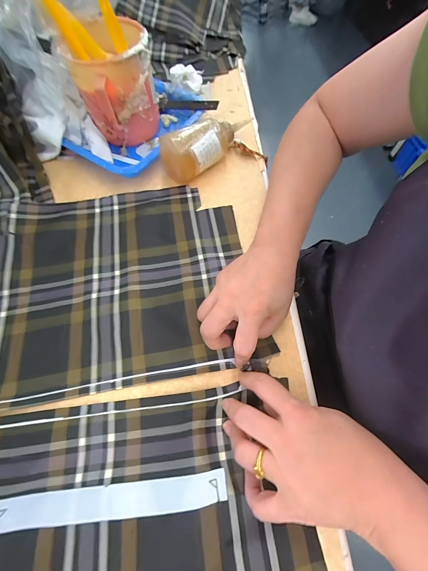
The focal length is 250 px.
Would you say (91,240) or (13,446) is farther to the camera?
(91,240)

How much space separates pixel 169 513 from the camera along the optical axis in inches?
8.32

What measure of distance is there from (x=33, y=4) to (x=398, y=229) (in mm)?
451

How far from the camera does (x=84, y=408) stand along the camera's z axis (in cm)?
25.6

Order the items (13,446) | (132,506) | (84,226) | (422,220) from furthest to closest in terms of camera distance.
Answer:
(84,226) → (13,446) → (132,506) → (422,220)

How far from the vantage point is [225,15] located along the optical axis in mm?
578

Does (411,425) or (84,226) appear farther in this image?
(84,226)

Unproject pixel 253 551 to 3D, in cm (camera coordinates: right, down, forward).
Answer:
(3.2, 21.7, 20.5)

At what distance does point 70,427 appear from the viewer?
0.814 feet

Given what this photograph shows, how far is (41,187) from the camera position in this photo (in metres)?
0.391

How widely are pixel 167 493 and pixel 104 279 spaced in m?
0.240

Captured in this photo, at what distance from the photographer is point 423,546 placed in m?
0.149

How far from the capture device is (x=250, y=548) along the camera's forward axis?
8.13 inches

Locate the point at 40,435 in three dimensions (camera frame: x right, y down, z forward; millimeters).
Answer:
(-169, 147, 245)

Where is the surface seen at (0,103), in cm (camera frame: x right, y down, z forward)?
(-31.4, -26.6, 36.8)

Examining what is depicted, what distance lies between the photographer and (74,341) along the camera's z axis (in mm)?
292

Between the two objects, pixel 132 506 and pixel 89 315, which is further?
pixel 89 315

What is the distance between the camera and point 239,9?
649mm

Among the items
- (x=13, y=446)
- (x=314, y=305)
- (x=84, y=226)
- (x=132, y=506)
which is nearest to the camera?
(x=132, y=506)

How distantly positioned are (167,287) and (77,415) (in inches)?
6.46

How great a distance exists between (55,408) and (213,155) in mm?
379

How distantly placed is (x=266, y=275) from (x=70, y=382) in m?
0.237

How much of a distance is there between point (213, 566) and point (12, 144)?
1.851 feet
